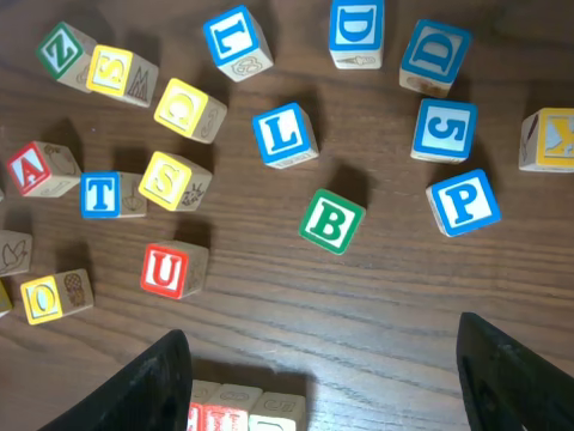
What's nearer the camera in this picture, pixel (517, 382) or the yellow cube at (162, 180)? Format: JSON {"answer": "pixel (517, 382)"}
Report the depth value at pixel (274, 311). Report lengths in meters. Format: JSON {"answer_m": 0.266}
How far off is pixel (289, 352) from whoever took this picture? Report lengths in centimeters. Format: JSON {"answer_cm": 26.4}
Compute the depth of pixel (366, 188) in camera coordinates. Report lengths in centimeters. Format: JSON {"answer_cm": 24.8}
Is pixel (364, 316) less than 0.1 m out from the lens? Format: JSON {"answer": false}
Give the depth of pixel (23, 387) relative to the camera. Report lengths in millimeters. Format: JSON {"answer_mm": 324}
